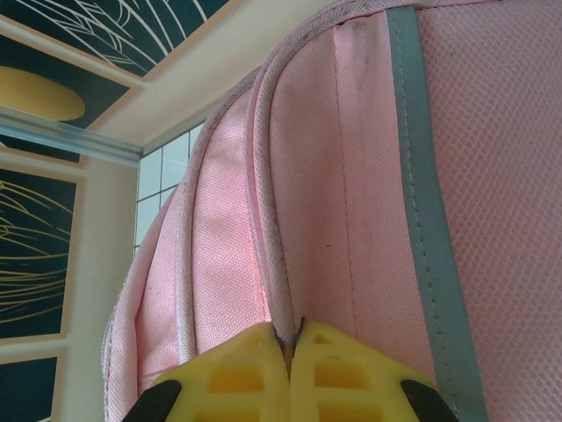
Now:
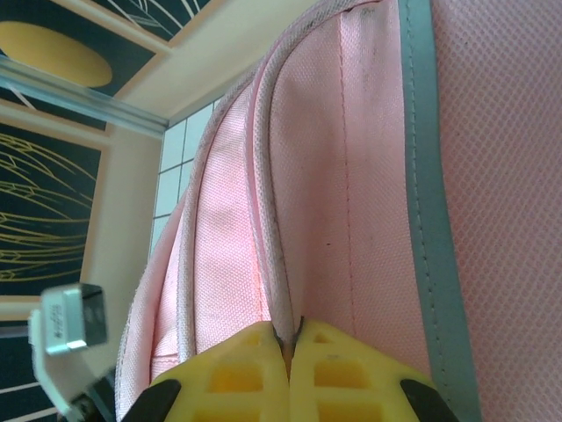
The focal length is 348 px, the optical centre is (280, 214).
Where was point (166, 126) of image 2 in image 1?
[141, 154]
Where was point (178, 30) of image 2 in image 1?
[152, 66]
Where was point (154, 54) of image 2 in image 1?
[128, 88]
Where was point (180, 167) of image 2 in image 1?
[159, 195]
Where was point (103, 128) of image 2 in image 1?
[76, 161]
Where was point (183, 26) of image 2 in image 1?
[157, 63]
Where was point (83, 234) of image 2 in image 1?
[63, 268]
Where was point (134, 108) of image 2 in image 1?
[107, 139]
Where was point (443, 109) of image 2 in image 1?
moved
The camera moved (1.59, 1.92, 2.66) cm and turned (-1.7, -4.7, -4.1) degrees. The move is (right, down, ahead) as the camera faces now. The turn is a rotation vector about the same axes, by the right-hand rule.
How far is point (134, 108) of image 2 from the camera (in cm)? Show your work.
In image 1: (107, 139)
Lens distortion: small
Without the rotation = (107, 139) rotated by (1.7, 4.7, 4.1) degrees = (146, 120)
Parallax in x = 146 - 134 = 12 px
Pixels from centre = 146 - 280 = -134 px
Depth = (focal length × move right - pixels from centre × move ahead) / parallax = (348 × 1.59 - (-134) × 2.66) / 12 = (553.32 - (-356.44)) / 12 = 909.76 / 12 = 75.8 cm
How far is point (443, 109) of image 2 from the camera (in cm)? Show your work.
In image 1: it moved, so can't triangulate
Depth ≈ 10.0 cm
